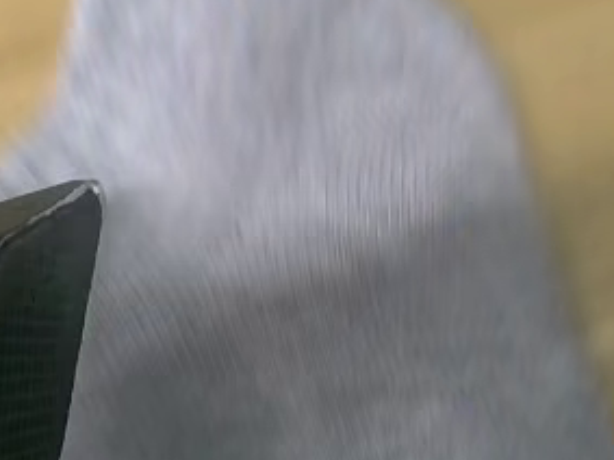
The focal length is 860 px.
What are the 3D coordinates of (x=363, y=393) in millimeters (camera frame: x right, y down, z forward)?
(6, 18, 95)

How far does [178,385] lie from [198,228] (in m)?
0.018

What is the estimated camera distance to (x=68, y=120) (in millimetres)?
107

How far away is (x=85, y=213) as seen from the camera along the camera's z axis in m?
0.102

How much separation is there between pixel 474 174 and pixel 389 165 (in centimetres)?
1.1

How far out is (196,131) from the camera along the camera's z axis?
0.103 m

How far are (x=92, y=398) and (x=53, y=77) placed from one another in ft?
0.132

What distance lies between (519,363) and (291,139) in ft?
0.122

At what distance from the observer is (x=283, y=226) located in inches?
3.96

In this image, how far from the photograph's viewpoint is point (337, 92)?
0.350 feet

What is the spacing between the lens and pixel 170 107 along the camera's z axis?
0.104 m

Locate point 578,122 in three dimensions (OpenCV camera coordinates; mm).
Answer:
(36, -14, 110)

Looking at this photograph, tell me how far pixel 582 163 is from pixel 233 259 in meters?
0.046

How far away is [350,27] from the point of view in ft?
0.355

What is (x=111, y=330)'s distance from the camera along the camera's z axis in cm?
9.8

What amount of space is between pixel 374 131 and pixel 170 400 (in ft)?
0.131

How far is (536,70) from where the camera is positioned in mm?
122

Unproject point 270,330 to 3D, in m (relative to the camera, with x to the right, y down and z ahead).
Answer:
(-0.004, 0.011, 0.097)
